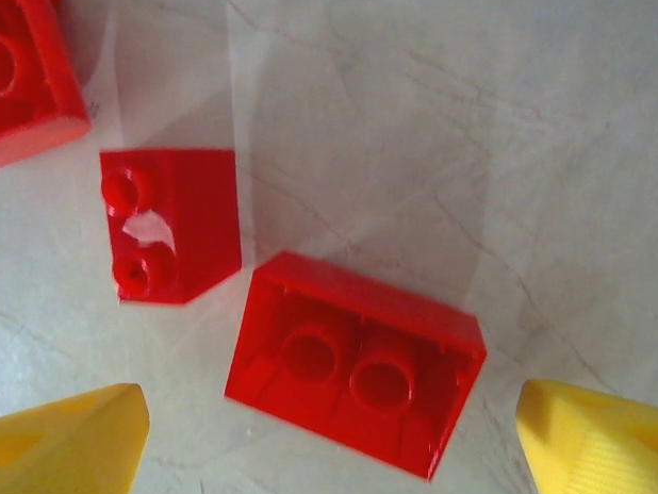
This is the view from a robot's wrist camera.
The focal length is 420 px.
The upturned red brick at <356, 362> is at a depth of 9 cm.
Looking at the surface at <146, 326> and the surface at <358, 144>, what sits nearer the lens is the surface at <358, 144>.
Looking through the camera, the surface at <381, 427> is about 9 cm away.
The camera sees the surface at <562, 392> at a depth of 8 cm.
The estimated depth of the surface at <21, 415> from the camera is 7 cm.
